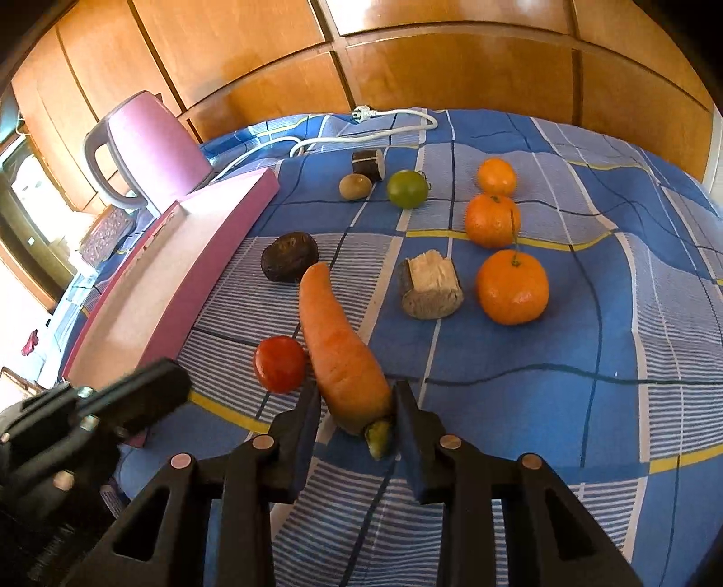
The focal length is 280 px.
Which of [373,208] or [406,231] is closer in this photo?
[406,231]

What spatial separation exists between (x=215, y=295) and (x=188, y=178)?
1.027 feet

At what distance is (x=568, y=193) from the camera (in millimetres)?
176

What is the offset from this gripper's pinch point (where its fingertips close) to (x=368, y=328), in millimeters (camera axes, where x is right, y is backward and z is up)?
(6, -23, 29)

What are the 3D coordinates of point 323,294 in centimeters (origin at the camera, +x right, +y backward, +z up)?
(-1.7, -14.6, 1.1)

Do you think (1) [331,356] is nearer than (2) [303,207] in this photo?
Yes

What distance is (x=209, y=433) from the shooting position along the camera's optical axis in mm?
133

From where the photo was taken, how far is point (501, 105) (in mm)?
300

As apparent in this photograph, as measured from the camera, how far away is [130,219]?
1.567 ft

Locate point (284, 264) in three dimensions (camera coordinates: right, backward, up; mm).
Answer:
(-47, -178, 33)

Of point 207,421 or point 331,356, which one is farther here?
point 207,421

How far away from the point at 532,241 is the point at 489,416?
12.9 cm

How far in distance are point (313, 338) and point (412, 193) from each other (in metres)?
0.140

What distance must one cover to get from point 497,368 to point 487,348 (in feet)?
0.040

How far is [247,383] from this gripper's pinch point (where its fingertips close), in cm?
6.6

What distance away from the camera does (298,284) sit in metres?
0.189

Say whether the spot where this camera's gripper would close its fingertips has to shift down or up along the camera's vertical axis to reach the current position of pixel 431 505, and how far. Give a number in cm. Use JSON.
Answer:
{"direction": "down", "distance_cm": 3.5}

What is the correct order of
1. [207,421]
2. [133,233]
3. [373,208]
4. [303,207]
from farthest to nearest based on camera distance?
[133,233], [303,207], [373,208], [207,421]

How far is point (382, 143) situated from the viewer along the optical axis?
28.5 cm

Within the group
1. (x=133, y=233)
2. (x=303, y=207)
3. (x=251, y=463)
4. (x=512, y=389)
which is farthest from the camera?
(x=133, y=233)

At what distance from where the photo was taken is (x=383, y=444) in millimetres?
101

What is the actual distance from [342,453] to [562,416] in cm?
9.8

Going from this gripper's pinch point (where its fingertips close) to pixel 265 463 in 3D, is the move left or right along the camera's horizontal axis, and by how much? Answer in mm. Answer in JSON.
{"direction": "left", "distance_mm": 27}

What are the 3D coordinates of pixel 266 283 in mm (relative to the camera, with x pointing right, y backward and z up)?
(-66, -198, 23)

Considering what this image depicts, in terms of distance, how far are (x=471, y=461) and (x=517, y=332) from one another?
0.269ft

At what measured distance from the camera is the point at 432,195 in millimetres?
214

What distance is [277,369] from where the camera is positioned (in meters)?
0.129
